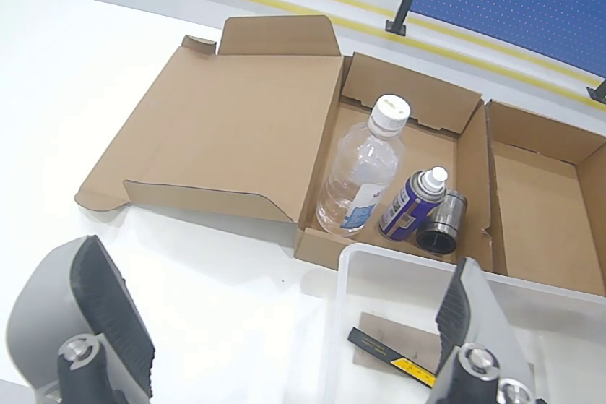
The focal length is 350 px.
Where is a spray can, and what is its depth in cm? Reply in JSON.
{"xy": [425, 187], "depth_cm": 36.3}
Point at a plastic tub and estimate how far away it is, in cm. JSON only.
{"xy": [573, 336], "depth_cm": 38.0}
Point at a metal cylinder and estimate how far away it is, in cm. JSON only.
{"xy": [438, 235], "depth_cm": 41.1}
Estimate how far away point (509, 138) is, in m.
0.554
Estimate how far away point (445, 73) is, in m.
2.075
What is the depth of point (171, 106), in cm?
49.1
